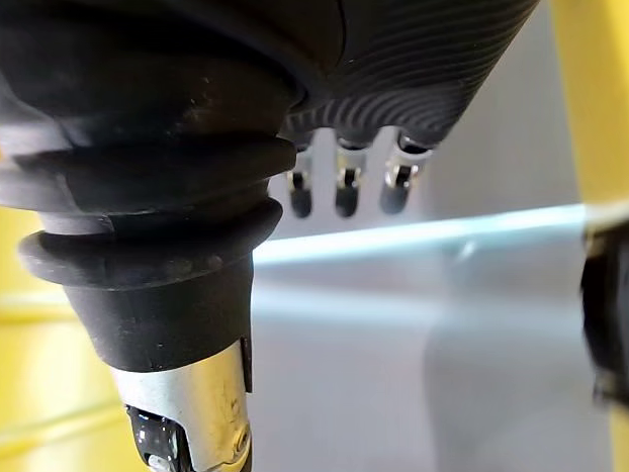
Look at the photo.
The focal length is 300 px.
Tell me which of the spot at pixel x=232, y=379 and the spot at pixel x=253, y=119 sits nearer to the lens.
the spot at pixel x=253, y=119
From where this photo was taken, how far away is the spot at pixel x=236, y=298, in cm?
8.1 centimetres
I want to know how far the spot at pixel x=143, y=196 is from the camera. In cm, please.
5.3 centimetres
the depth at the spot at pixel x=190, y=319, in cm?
7.1 centimetres
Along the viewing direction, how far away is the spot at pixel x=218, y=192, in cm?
6.1 centimetres
